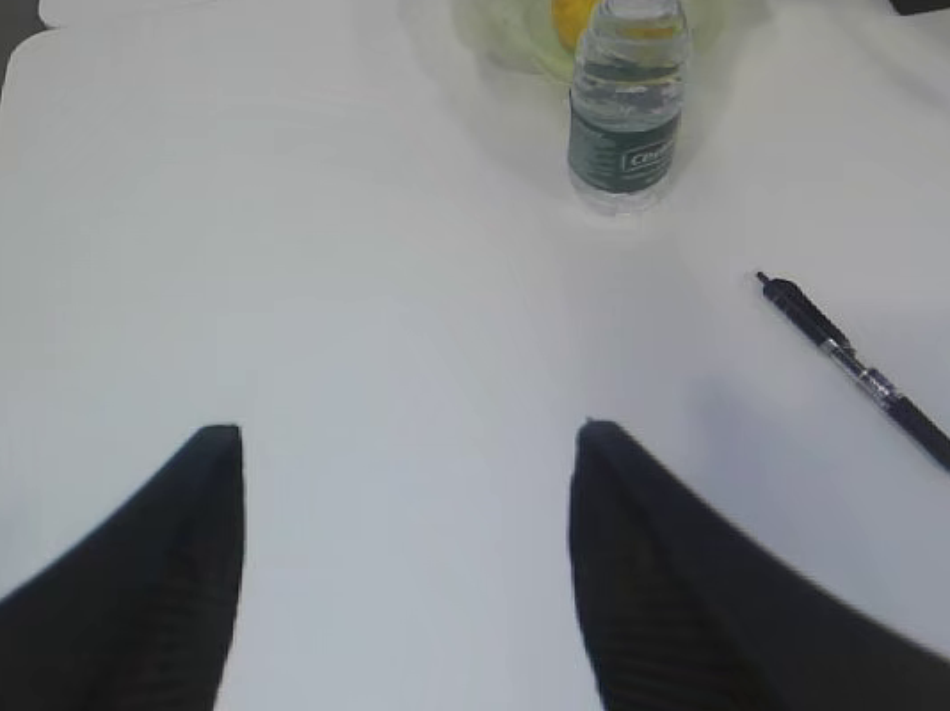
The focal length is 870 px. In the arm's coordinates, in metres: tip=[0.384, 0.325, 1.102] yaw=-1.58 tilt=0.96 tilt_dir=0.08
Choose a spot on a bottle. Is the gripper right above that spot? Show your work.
Bottle: pixel (634, 48)
Spot straight below the gripper: below the picture
Gap right in the picture ≈ 0.090 m
Gap up in the picture ≈ 0.280 m
Picture right, in the arm's axes = (cos(yaw), sin(yaw)) = (cos(-1.58), sin(-1.58)) = (-0.009, -1.000)
Picture up, in the arm's axes = (-sin(yaw), cos(yaw)) = (1.000, -0.009)
Move = gap right × picture right + gap up × picture up = 0.090 × (-0.009, -1.000) + 0.280 × (1.000, -0.009) = (0.279, -0.093) m
New position = tip + move = (0.384, 0.325) + (0.279, -0.093) = (0.663, 0.232) m
Length of the move = √(0.279² + (-0.093)²) = 0.294 m
Lined up (within 0.02 m)? 0.294 ≥ 0.02, so no
